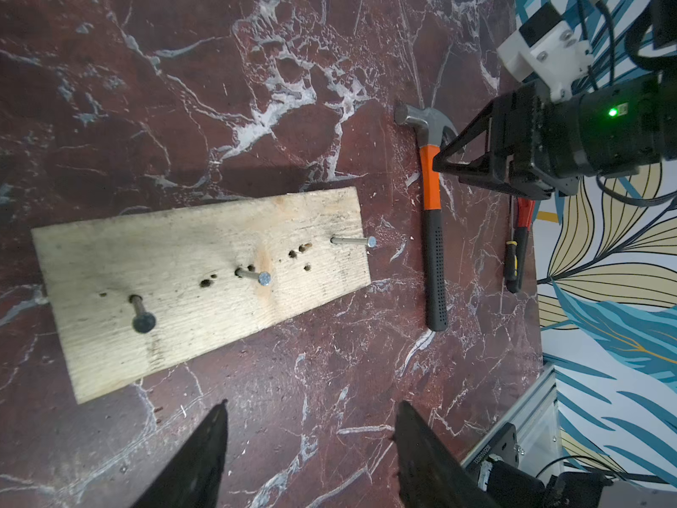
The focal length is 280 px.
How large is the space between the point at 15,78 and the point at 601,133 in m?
0.363

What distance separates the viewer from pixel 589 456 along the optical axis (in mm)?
618

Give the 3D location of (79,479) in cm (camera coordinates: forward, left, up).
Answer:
(15.0, 14.9, -12.1)

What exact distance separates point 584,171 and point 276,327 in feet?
0.869

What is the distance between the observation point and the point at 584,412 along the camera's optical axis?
24.10 inches

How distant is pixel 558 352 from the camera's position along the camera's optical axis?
2.062ft

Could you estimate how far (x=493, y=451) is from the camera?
456 mm

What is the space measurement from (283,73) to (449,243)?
11.26 inches

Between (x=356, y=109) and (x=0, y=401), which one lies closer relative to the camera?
(x=0, y=401)

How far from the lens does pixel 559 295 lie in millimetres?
614

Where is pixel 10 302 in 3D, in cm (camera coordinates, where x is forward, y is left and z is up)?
(13.3, 17.2, -2.4)

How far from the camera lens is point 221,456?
84 mm

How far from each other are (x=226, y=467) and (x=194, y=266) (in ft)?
0.488

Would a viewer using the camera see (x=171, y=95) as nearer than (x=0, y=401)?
No

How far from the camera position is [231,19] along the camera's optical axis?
21.1cm

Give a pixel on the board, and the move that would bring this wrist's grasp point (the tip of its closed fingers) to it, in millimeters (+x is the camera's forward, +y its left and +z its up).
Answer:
(191,286), offset (60, 75, 33)

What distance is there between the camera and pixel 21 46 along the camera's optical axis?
0.447 feet

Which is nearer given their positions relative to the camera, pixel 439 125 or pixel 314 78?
pixel 314 78
